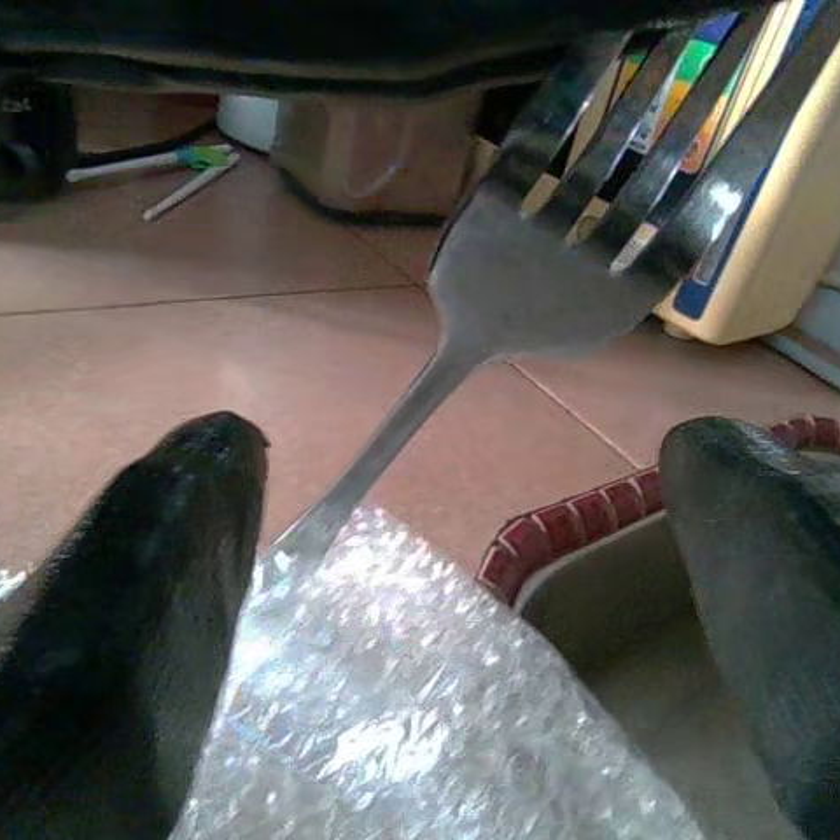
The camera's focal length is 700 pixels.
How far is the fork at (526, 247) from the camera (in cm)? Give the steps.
Real span ≈ 3.0 cm
Opposite edges: (464, 203), (635, 325)
Apparent span = √((635 − 464)² + (325 − 203)²) = 210 px
Depth = focal length × real span / apparent span = 700 × 3.0 / 210 = 10.0 cm
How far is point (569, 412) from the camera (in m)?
0.33
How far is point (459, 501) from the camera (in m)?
0.26
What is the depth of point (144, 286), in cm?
34.1
